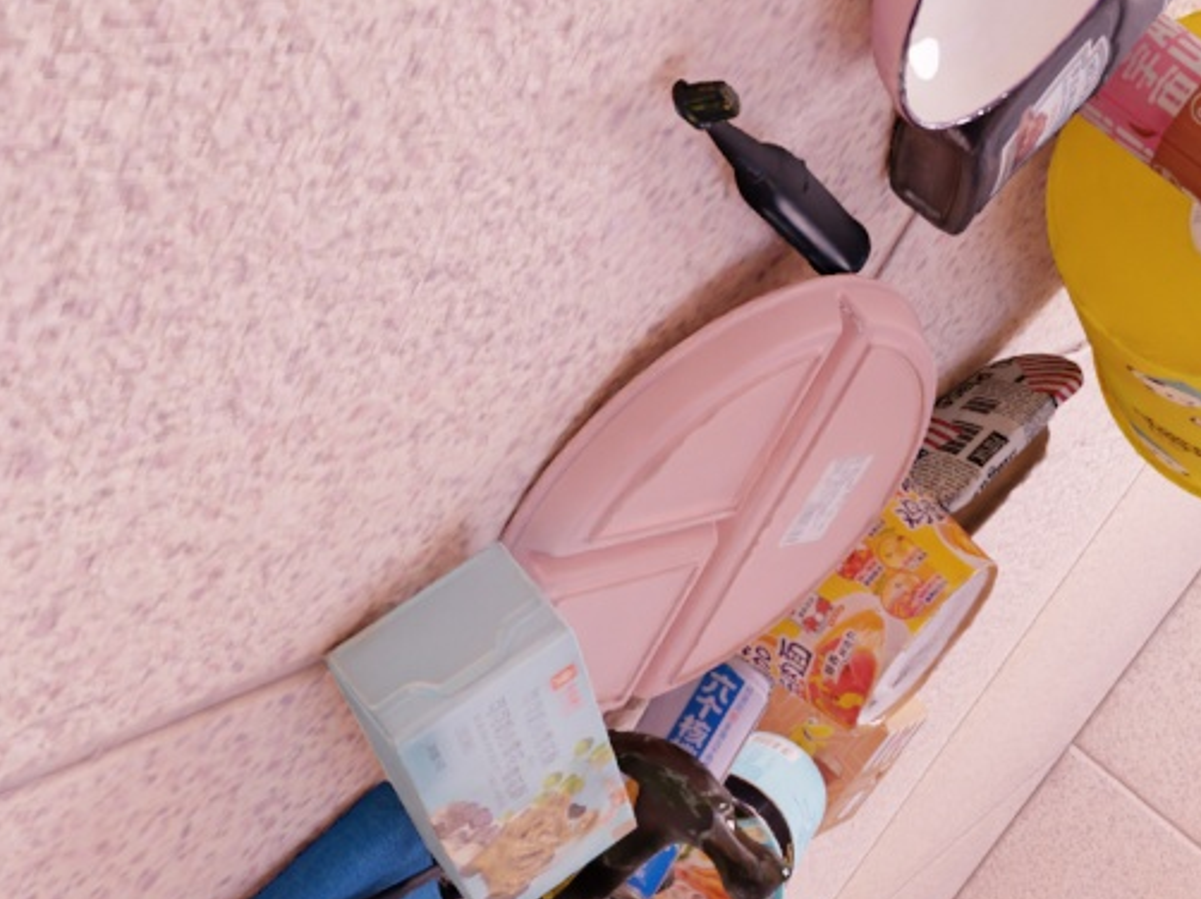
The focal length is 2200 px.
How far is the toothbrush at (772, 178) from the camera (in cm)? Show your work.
Edges: (676, 82), (861, 270)
Real span parallel to the image plane ≈ 9.2 cm
Apparent span = √((861 − 676)² + (270 − 82)²) = 264 px
Depth = focal length × real span ÷ apparent span = 2200 × 9.2 ÷ 264 = 76.7 cm
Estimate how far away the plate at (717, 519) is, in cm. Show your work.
Edges: (560, 616), (917, 321)
Real span parallel to the image plane ≈ 18.9 cm
Apparent span = √((917 − 560)² + (616 − 321)²) = 463 px
Depth = focal length × real span ÷ apparent span = 2200 × 18.9 ÷ 463 = 89.8 cm
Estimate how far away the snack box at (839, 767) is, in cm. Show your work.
Edges: (760, 720), (924, 720)
Real span parallel to the image plane ≈ 10.5 cm
Apparent span = 924 − 760 = 164 px
Depth = focal length × real span ÷ apparent span = 2200 × 10.5 ÷ 164 = 140.9 cm
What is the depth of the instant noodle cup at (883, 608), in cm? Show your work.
Edges: (954, 519), (782, 696)
Real span parallel to the image plane ≈ 12.0 cm
Apparent span = √((954 − 782)² + (696 − 519)²) = 247 px
Depth = focal length × real span ÷ apparent span = 2200 × 12.0 ÷ 247 = 106.9 cm
